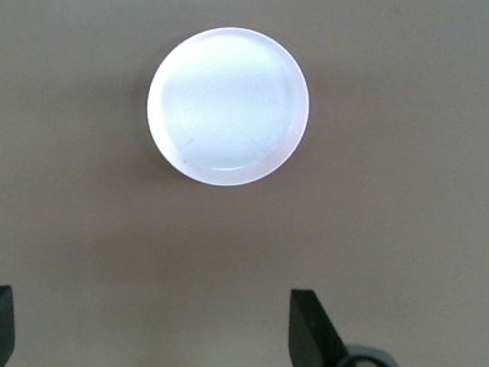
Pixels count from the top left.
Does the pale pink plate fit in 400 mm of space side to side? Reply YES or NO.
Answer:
YES.
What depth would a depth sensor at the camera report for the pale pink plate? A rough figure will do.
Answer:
Close to 556 mm.
